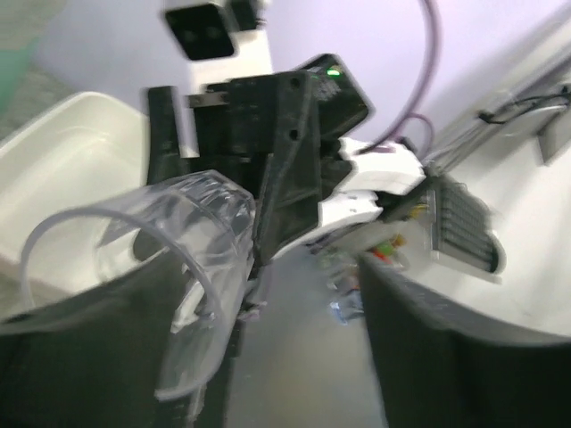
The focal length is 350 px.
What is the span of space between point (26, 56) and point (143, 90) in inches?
11.57

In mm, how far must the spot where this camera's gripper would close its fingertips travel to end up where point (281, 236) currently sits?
54

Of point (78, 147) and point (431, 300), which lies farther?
point (78, 147)

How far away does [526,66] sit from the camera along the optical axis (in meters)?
0.677

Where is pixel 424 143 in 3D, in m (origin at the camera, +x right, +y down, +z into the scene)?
(0.316, -0.165, 0.785)

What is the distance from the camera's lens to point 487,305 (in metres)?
1.164

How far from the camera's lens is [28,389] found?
0.060m

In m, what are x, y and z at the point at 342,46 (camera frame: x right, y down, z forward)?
(0.109, -0.320, 0.656)

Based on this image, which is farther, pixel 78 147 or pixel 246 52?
pixel 78 147

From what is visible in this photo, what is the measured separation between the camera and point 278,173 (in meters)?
0.199

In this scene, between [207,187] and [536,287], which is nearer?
[207,187]

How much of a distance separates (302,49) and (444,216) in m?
0.414

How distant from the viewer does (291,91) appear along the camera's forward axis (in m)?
0.215

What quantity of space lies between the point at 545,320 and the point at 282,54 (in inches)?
49.45

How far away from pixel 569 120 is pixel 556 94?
5.4 centimetres

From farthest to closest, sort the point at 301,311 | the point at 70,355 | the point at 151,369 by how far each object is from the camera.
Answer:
the point at 301,311 → the point at 151,369 → the point at 70,355

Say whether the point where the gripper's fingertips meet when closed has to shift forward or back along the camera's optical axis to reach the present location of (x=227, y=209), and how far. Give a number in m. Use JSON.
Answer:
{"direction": "forward", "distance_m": 0.020}

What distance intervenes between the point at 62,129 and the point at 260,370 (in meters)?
0.490

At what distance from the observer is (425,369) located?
7.7 centimetres

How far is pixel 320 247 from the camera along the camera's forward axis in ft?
2.984

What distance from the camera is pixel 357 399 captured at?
2.269 ft

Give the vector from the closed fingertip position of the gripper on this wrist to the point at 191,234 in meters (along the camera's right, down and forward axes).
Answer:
(-0.032, -0.010, -0.008)

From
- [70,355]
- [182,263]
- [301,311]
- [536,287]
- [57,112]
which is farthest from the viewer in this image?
[536,287]

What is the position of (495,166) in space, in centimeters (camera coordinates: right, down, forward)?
(52.4, -12.4, 85.9)

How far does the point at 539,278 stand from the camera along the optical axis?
1.082 m

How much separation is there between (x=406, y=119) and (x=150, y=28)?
0.533 metres

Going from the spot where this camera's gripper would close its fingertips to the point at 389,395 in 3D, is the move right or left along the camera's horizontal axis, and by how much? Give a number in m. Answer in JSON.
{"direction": "right", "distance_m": 0.037}
